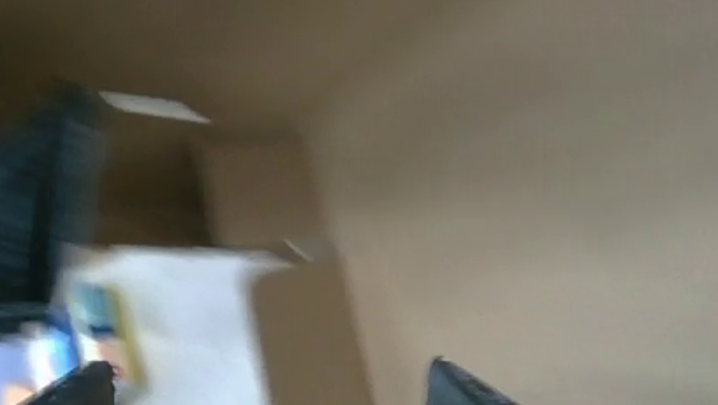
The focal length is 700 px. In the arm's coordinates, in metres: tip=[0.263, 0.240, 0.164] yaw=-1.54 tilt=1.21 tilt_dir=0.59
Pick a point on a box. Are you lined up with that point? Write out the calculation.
Box: at (512, 97)
Where the gripper would land if lowered straight down: (612, 355)
Error right in the image ≈ -0.032 m
Error up in the image ≈ 0.094 m
Image right, in the arm's axes = (cos(yaw), sin(yaw)) = (cos(-1.54), sin(-1.54)) = (0.031, -1.000)
Image up, in the arm's axes = (-sin(yaw), cos(yaw)) = (1.000, 0.031)
Move = error right × image right + error up × image up = -0.032 × (0.031, -1.000) + 0.094 × (1.000, 0.031) = (0.093, 0.035) m
New position = tip + move = (0.263, 0.240) + (0.093, 0.035) = (0.356, 0.275) m
Length of the move = √(0.093² + 0.035²) = 0.099 m
Lined up (within 0.02 m)? 0.099 ≥ 0.02, so no
